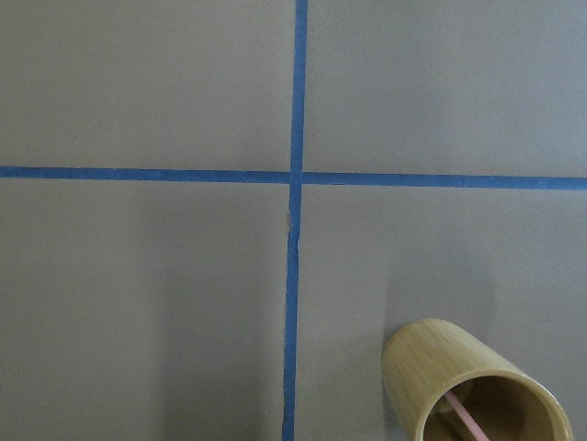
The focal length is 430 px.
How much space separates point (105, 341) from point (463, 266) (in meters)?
0.309

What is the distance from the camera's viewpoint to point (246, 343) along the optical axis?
362 mm

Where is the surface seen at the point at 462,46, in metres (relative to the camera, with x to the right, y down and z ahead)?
(0.141, -0.145, 0.355)

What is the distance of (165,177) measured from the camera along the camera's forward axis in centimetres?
36.6

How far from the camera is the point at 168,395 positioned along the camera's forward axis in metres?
0.365

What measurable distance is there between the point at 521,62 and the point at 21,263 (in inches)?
18.03

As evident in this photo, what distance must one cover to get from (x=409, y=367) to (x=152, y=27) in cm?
34.0

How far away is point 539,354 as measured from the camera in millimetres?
351

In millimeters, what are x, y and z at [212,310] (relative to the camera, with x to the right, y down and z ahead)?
(-69, 76, 364)

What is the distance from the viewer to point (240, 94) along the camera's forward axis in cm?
36.3

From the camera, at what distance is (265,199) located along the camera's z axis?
362mm

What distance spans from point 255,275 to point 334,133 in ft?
0.450

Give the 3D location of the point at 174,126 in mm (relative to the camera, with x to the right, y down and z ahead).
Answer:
(-102, -81, 366)

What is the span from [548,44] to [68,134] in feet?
1.353

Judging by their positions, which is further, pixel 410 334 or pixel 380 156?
pixel 380 156

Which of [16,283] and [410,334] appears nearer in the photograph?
[410,334]

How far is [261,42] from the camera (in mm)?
363

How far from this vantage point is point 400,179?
357 millimetres

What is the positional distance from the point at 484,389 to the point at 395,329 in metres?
0.079

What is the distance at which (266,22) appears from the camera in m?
0.363
